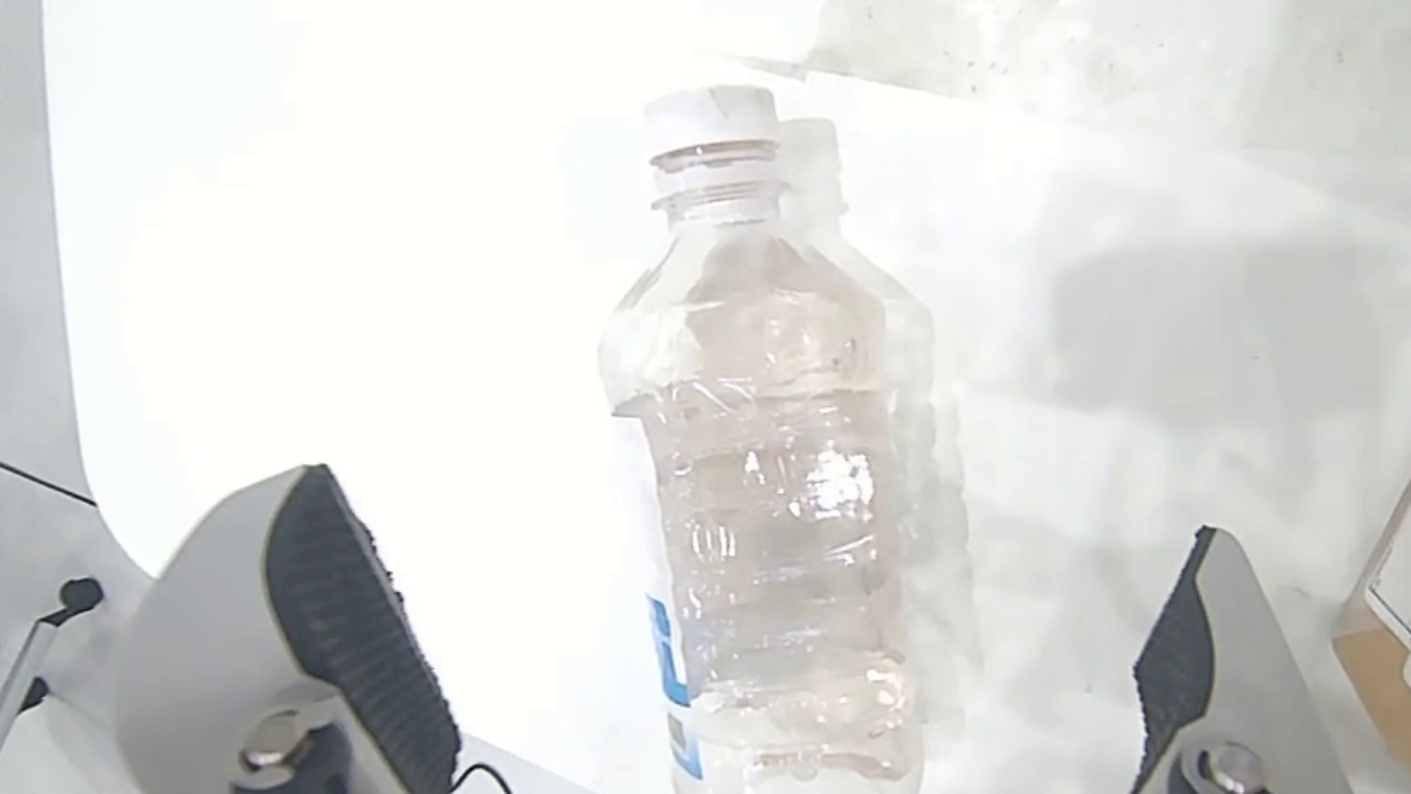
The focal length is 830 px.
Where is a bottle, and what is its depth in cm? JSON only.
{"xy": [746, 358], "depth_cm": 16.9}
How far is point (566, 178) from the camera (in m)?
0.231
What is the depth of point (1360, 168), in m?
0.169
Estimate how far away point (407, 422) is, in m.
0.279
